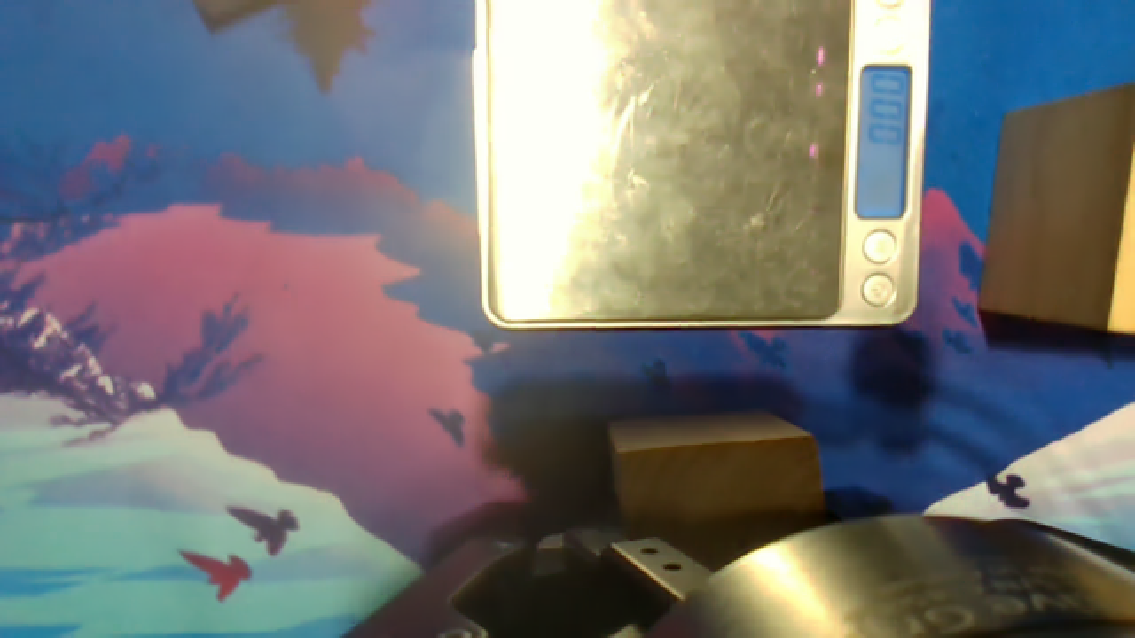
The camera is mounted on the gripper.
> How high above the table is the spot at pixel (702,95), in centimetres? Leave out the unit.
1.5
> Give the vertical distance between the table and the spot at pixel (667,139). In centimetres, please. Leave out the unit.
1.5
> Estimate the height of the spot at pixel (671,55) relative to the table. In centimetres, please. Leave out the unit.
1.5
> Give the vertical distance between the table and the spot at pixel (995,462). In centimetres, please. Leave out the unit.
0.0
